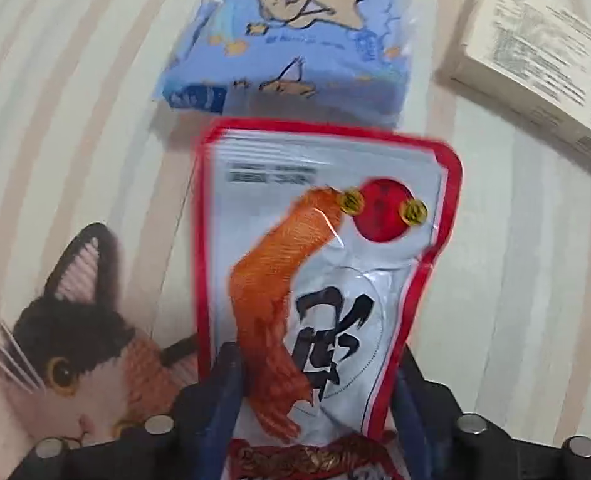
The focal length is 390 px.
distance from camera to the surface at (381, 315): 94 millimeters
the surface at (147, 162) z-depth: 194 millimeters
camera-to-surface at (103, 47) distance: 212 millimeters
